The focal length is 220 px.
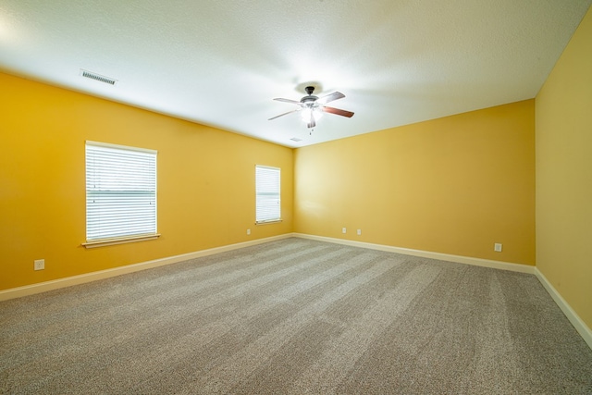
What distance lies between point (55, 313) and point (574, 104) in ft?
18.3

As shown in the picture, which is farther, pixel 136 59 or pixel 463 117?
pixel 463 117

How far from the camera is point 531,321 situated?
2.14 m

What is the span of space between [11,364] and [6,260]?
5.91ft

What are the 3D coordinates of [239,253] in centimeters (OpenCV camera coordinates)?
(-120, 119, 468)

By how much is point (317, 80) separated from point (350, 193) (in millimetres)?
3176

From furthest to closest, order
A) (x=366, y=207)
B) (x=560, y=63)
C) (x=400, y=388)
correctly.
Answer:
(x=366, y=207) > (x=560, y=63) > (x=400, y=388)

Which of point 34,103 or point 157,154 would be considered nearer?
point 34,103

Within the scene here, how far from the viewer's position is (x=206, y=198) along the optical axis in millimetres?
4609

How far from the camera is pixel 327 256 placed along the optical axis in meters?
4.47

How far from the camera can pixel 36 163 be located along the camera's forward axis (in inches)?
112

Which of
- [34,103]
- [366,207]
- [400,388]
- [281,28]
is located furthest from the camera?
[366,207]

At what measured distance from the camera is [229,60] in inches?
96.0

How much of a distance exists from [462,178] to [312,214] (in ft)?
11.4

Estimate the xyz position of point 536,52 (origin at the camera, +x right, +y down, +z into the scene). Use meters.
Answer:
(2.49, -1.50, 2.29)

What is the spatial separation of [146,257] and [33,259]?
1.26 meters

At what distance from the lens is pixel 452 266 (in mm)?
3779

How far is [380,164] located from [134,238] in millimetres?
4932

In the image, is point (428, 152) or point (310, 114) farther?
point (428, 152)

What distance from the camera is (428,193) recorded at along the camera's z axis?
436cm

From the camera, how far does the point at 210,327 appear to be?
208cm

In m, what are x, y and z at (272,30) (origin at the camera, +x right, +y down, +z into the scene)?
(-0.21, -1.50, 2.01)

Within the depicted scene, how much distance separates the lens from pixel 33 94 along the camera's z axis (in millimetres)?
2836
